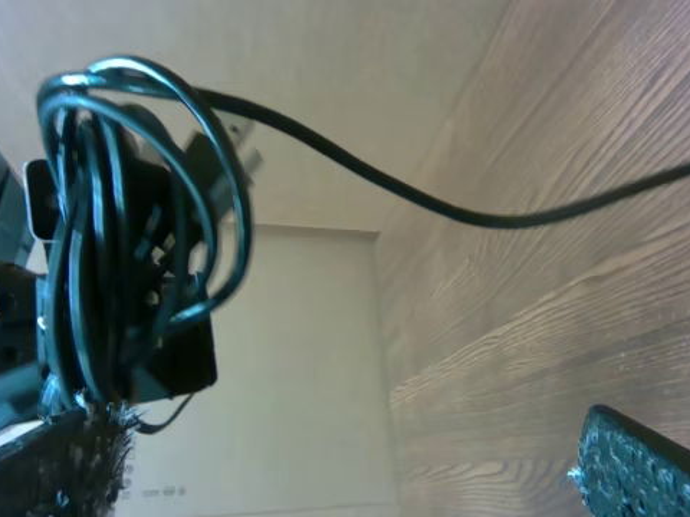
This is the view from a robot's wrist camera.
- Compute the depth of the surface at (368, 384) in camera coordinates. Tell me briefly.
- 104.9 cm.
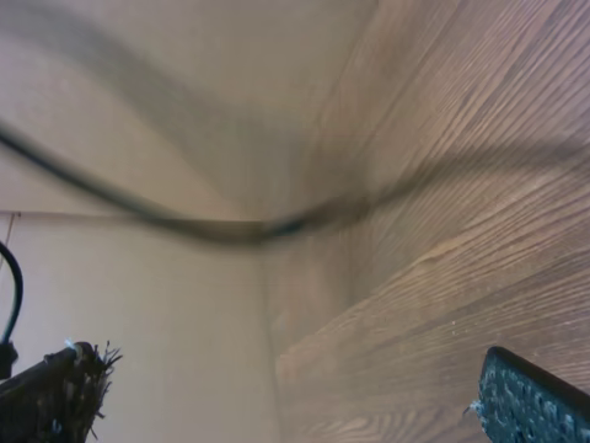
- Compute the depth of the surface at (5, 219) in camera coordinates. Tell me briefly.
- 101.8 cm.
